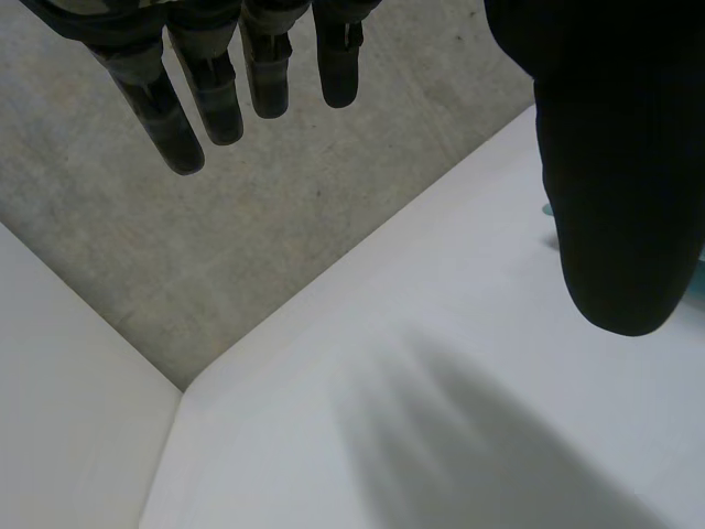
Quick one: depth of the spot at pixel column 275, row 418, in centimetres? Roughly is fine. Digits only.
41
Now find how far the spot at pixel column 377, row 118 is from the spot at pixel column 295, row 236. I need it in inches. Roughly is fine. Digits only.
8
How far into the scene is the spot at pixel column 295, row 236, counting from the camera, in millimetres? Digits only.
660
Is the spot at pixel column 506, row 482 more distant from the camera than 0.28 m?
No.
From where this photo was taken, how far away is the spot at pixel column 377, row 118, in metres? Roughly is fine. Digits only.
0.65
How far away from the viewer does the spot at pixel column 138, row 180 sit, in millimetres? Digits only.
598
